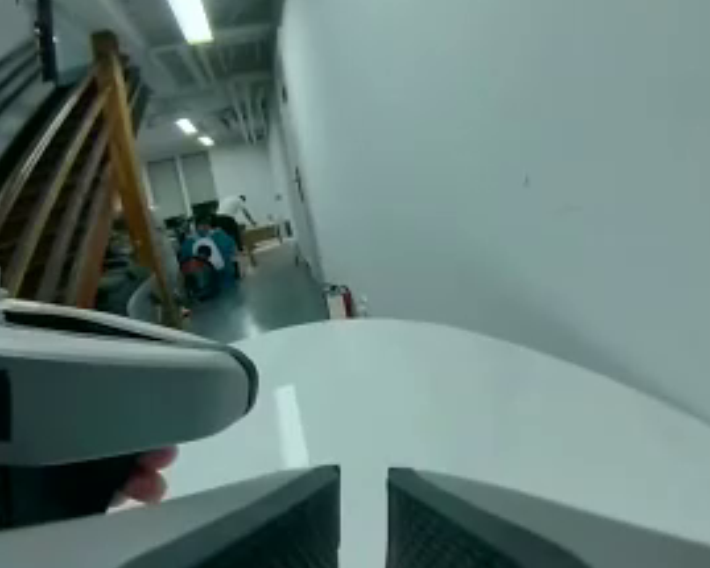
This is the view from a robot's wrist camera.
> Checking: how far is point column 370, row 302 from my camera right now?
5.7 feet.
> Point column 278, row 416 — depth?
1.7 feet.
> Camera distance of point column 67, row 199?
5.8 feet.
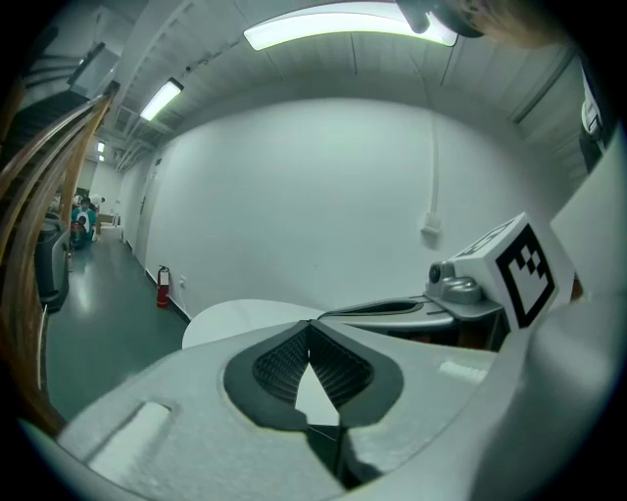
> Checking: how far is point column 248, row 297 from my camera right now?
3.1 feet.
> Point column 191, row 255 — depth?
3.8 feet.
> Camera distance of point column 217, row 186?
3.6 feet.
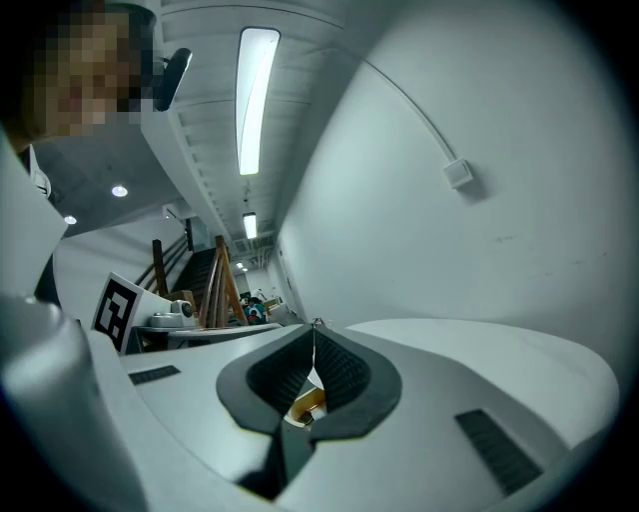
> Checking: how far is point column 422, row 284 from my camera right now?
2.3 feet.
> Point column 254, row 197 — depth?
7.7 feet.
> Camera distance of point column 176, row 251?
10.2 feet.
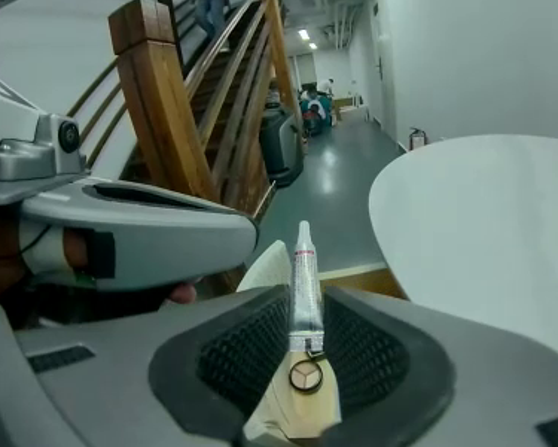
> Checking: how far is point column 204, row 137 from my camera right now?
3.0 feet.
> Point column 170, row 239 — depth?
0.3 feet.
> Camera distance of point column 240, row 239?
0.4 feet.
